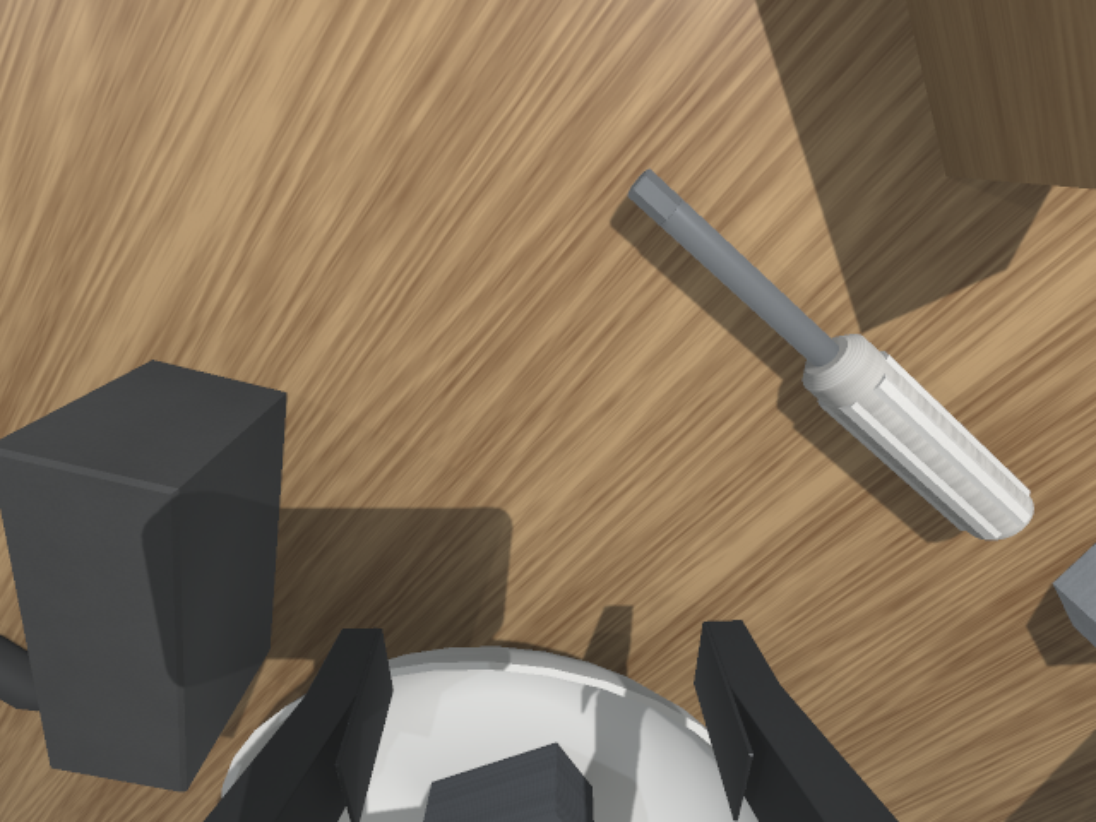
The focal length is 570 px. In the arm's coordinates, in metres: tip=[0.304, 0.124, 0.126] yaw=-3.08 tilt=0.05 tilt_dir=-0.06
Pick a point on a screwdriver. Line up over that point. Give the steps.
Screwdriver: pixel (862, 387)
Going straight down, the gripper lands at: (550, 510)
Gap right in the picture ~ 0.074 m
Gap up in the picture ~ 0.050 m
Picture right, in the arm's axes = (cos(yaw), sin(yaw)) = (cos(-3.08), sin(-3.08)) = (-0.998, -0.062)
Picture up, in the arm's axes = (-sin(yaw), cos(yaw)) = (0.062, -0.998)
Move = gap right * picture right + gap up * picture up = 0.074 * (-0.998, -0.062) + 0.050 * (0.062, -0.998) = (-0.071, -0.054) m
New position = tip + move = (0.304, 0.124) + (-0.071, -0.054) = (0.233, 0.070) m
Length of the move = sqrt((-0.071)**2 + (-0.054)**2) = 0.089 m
Lined up already (within 0.02 m)? 0.089 >= 0.02, so no
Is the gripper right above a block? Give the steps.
Block: pixel (144, 565)
Going straight down, the gripper lands at: (550, 510)
Gap right in the picture ~ -0.087 m
Gap up in the picture ~ 0.020 m, ignoring height (the point only appears below the landing spot because of the viewpoint)
Picture right, in the arm's axes = (cos(yaw), sin(yaw)) = (cos(-3.08), sin(-3.08)) = (-0.998, -0.062)
Picture up, in the arm's axes = (-sin(yaw), cos(yaw)) = (0.062, -0.998)
Move = gap right * picture right + gap up * picture up = -0.087 * (-0.998, -0.062) + 0.020 * (0.062, -0.998) = (0.088, -0.015) m
New position = tip + move = (0.304, 0.124) + (0.088, -0.015) = (0.392, 0.109) m
Length of the move = sqrt(0.088**2 + (-0.015)**2) = 0.089 m
Lined up (within 0.02 m)? 0.089 >= 0.02, so no
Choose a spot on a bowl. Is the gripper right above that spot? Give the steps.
Bowl: pixel (526, 718)
Going straight down, the gripper lands at: (550, 510)
Gap right in the picture ~ -0.010 m
Gap up in the picture ~ -0.091 m
Picture right, in the arm's axes = (cos(yaw), sin(yaw)) = (cos(-3.08), sin(-3.08)) = (-0.998, -0.062)
Picture up, in the arm's axes = (-sin(yaw), cos(yaw)) = (0.062, -0.998)
Move = gap right * picture right + gap up * picture up = -0.010 * (-0.998, -0.062) + (-0.091) * (0.062, -0.998) = (0.004, 0.091) m
New position = tip + move = (0.304, 0.124) + (0.004, 0.091) = (0.308, 0.215) m
Length of the move = sqrt(0.004**2 + 0.091**2) = 0.091 m
Lined up (within 0.02 m)? 0.091 >= 0.02, so no
